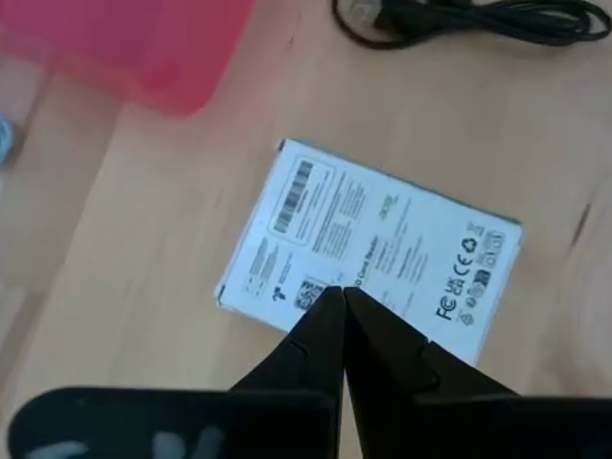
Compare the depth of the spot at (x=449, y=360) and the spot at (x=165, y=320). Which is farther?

the spot at (x=165, y=320)

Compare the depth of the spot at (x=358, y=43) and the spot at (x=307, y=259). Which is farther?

the spot at (x=358, y=43)

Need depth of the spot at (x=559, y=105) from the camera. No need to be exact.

8 inches

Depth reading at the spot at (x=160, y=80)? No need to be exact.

9 inches

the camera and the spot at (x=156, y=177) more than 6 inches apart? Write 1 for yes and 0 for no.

1

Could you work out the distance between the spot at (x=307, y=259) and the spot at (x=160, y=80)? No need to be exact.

5 inches

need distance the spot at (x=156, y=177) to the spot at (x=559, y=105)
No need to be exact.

8 inches

